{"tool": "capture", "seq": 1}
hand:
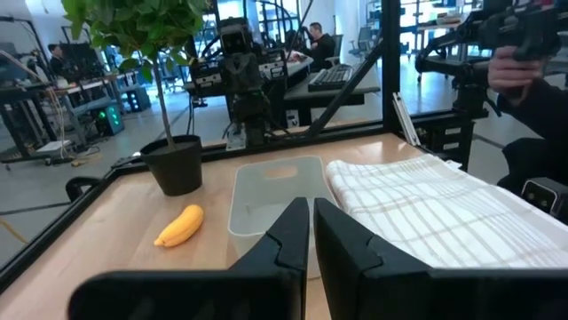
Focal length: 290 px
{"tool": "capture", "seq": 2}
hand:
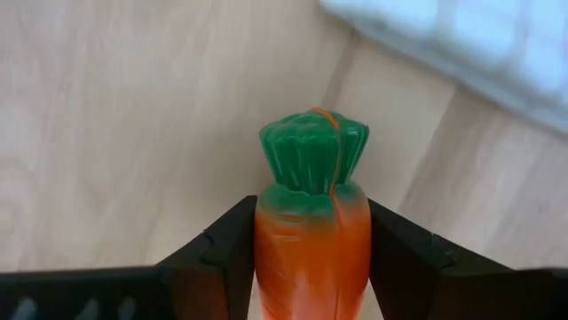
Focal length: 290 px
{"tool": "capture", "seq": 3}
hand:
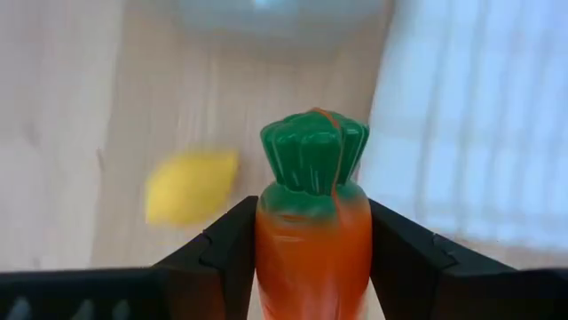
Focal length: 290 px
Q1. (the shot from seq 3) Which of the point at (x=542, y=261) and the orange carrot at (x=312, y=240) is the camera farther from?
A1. The point at (x=542, y=261)

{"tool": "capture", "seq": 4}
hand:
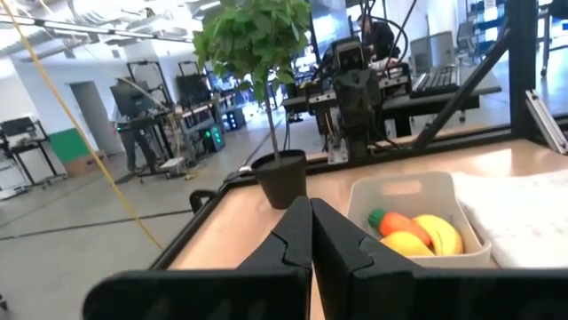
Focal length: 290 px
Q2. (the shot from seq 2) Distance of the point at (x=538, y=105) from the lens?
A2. 103 mm

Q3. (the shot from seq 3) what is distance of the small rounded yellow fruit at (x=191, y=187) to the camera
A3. 162 mm

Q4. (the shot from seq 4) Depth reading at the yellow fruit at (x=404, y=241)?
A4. 343 mm

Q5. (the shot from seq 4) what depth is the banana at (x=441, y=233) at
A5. 355 mm

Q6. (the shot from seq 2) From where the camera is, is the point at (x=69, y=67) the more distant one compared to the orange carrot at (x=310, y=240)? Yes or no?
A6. Yes

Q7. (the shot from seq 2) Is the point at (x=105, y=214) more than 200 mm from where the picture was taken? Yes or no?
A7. No

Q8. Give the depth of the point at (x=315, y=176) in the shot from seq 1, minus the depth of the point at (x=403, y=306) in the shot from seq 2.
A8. 401 mm

